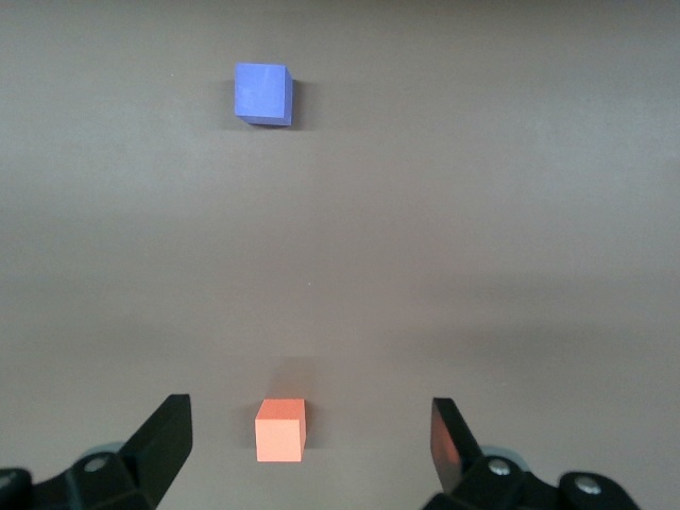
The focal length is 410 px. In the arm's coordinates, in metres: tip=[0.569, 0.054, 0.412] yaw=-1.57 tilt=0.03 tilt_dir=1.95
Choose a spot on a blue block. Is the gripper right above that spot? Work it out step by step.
Blue block: pixel (262, 90)
Going straight down, the gripper lands at: (340, 261)
Error right in the picture: about -0.087 m
Error up in the picture: about 0.214 m
Picture right, in the arm's axes = (cos(yaw), sin(yaw)) = (cos(-1.57), sin(-1.57)) = (0.001, -1.000)
Picture up, in the arm's axes = (-sin(yaw), cos(yaw)) = (1.000, 0.001)
Move = error right * picture right + error up * picture up = -0.087 * (0.001, -1.000) + 0.214 * (1.000, 0.001) = (0.214, 0.087) m
Target = tip + move = (0.569, 0.054) + (0.214, 0.087) = (0.783, 0.141) m
Distance to move = sqrt(0.214^2 + 0.087^2) = 0.231 m
Lined up (within 0.02 m)? 0.231 >= 0.02, so no
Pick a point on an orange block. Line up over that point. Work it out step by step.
Orange block: pixel (279, 422)
Going straight down, the gripper lands at: (340, 261)
Error right in the picture: about -0.085 m
Error up in the picture: about -0.213 m
Picture right, in the arm's axes = (cos(yaw), sin(yaw)) = (cos(-1.57), sin(-1.57)) = (0.001, -1.000)
Picture up, in the arm's axes = (-sin(yaw), cos(yaw)) = (1.000, 0.001)
Move = error right * picture right + error up * picture up = -0.085 * (0.001, -1.000) + (-0.213) * (1.000, 0.001) = (-0.213, 0.085) m
Target = tip + move = (0.569, 0.054) + (-0.213, 0.085) = (0.356, 0.139) m
Distance to move = sqrt((-0.213)^2 + 0.085^2) = 0.229 m
Lined up already (within 0.02 m)? 0.229 >= 0.02, so no
